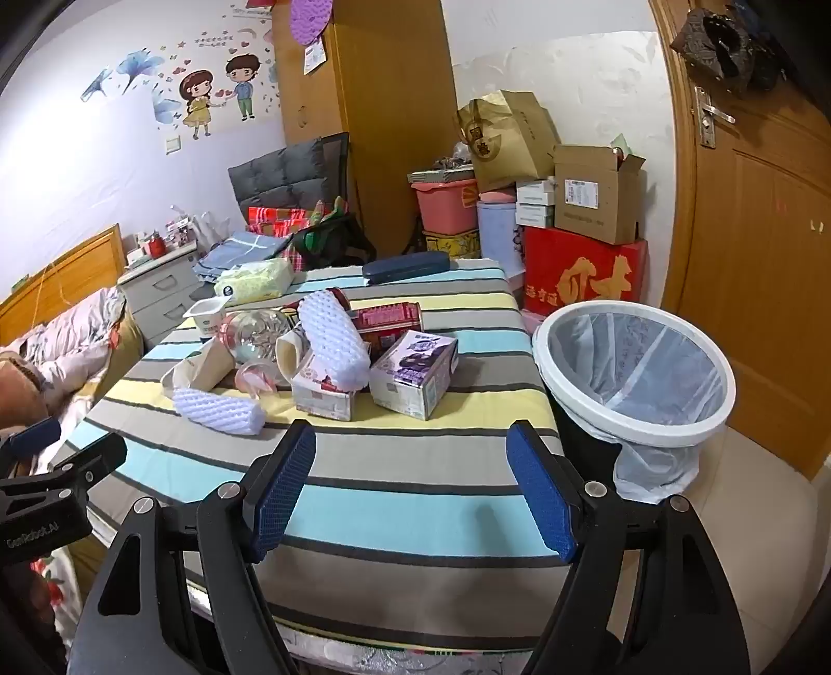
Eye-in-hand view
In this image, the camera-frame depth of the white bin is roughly 14.5 inches.
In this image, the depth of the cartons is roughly 9.4 inches.
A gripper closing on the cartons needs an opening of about 2.5 inches.
